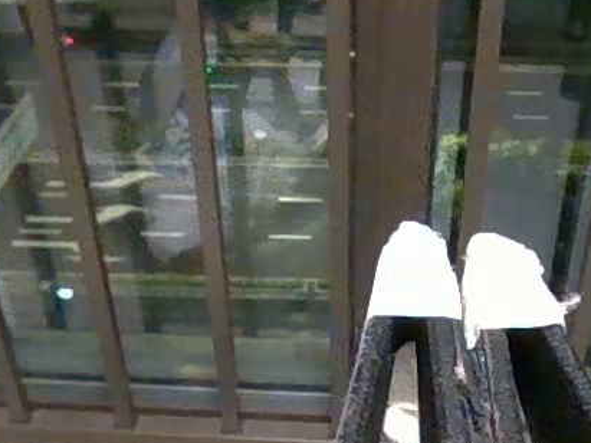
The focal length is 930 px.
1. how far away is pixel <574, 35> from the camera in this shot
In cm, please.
79.8 centimetres
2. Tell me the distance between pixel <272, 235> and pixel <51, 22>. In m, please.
0.297 metres
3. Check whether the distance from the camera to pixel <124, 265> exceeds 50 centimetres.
Yep
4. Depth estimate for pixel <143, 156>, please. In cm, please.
93.7 centimetres
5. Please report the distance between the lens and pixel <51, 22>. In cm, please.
85.7 centimetres
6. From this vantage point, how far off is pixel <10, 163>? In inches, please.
37.7 inches
